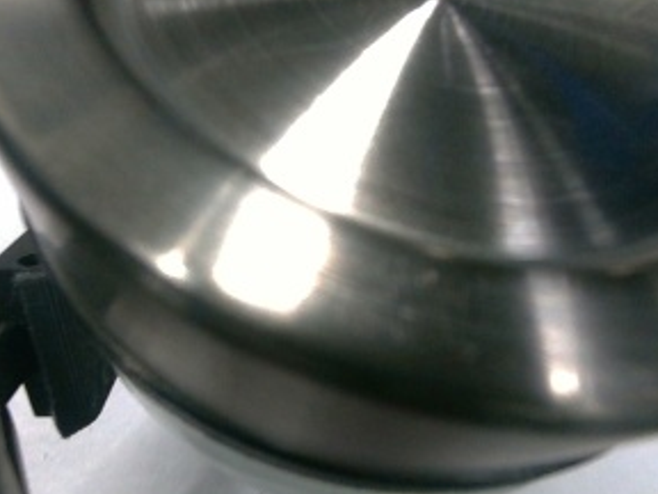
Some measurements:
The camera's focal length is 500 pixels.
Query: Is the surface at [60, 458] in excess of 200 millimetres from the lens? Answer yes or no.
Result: No
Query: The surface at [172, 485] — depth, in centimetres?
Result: 12.5 centimetres from the camera.
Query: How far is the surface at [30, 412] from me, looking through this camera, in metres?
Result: The depth is 0.129 metres.
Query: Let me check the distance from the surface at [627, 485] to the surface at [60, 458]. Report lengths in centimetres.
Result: Around 14.9 centimetres.
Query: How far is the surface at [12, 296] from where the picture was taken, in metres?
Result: Depth: 0.071 metres.
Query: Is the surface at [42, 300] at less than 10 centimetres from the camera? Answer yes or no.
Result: Yes
